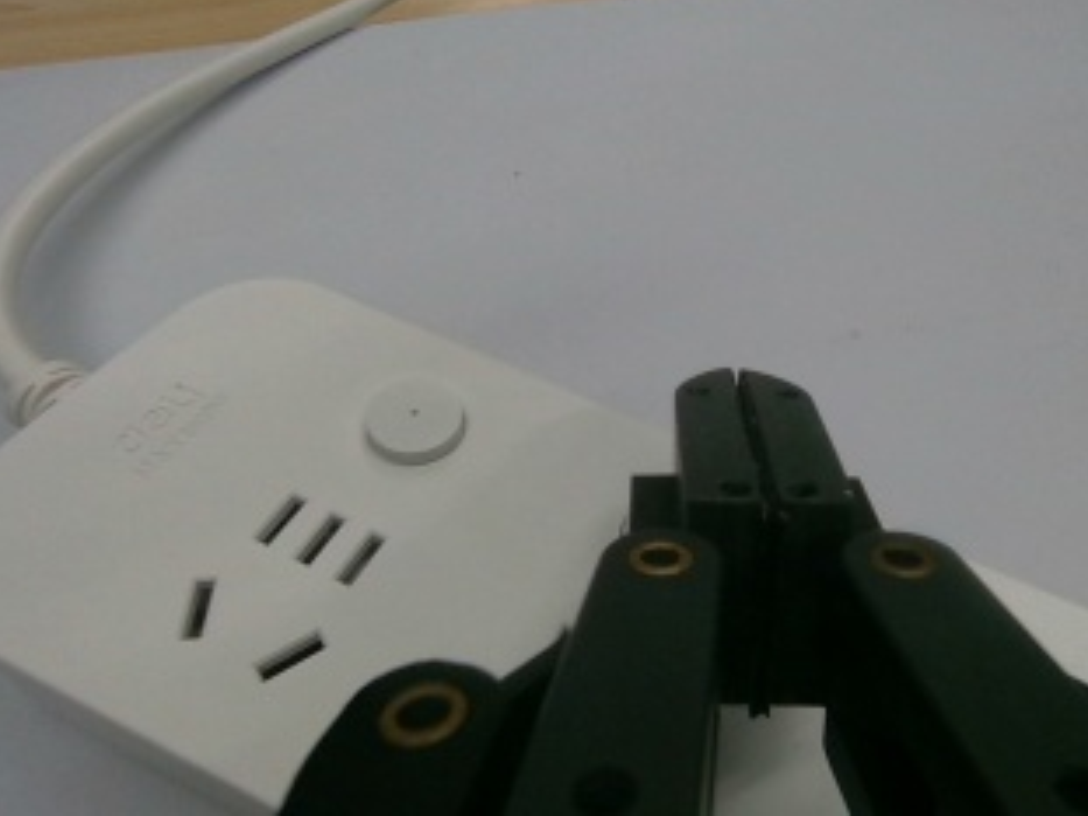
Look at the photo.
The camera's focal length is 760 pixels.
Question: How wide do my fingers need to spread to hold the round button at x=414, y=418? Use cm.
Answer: 1.4

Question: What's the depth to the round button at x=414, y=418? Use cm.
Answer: 11.2

